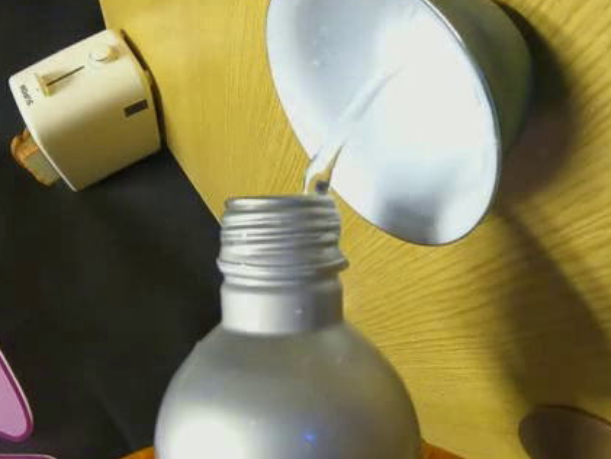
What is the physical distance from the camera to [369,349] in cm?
10.2

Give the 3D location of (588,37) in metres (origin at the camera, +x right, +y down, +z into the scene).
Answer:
(0.075, -0.058, 0.096)

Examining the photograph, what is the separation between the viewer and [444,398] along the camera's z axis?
12.59 inches

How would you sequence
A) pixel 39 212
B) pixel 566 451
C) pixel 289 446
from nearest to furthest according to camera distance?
1. pixel 289 446
2. pixel 566 451
3. pixel 39 212

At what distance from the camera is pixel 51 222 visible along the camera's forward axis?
22.53 inches

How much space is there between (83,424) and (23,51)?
69.5 centimetres

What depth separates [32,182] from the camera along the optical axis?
0.597 meters

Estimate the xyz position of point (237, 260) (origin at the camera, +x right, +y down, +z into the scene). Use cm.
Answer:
(-1.5, 0.8, 9.8)

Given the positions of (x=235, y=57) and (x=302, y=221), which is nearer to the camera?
(x=302, y=221)

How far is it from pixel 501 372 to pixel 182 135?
1.564ft

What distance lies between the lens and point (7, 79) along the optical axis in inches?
25.18

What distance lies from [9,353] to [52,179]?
295 millimetres

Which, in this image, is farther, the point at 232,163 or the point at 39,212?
the point at 39,212

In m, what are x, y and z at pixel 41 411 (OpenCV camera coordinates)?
(-0.301, 0.237, 0.430)

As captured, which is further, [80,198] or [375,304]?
[80,198]

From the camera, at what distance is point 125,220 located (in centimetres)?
60.4

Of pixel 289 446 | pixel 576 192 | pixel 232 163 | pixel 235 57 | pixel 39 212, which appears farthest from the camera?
pixel 39 212

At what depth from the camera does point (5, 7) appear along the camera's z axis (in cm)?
64.5

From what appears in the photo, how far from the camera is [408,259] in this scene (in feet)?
0.882

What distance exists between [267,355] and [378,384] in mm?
25

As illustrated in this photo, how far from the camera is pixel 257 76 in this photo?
295mm

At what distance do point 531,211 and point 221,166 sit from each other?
1.270ft
